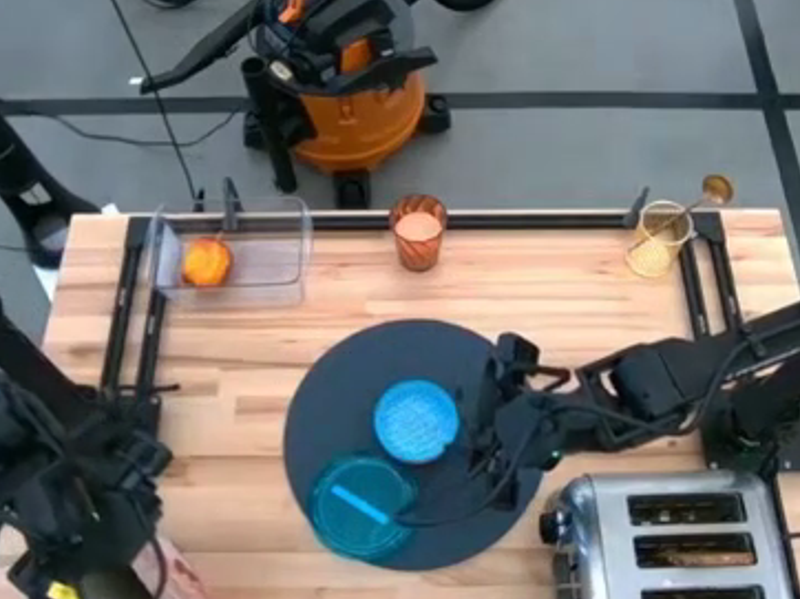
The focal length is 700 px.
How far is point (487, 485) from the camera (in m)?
0.694
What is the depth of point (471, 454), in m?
0.719
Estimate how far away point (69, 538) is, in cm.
55.3
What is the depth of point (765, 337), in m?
0.622
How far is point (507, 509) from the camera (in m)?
0.706
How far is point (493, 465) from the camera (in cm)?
72.4
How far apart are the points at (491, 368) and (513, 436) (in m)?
0.152
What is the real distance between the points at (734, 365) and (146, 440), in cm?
57.0
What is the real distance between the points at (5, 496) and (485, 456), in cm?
43.1
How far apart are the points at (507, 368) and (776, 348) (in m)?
0.255
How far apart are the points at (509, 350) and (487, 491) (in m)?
0.147
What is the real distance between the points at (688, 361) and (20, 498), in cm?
56.5
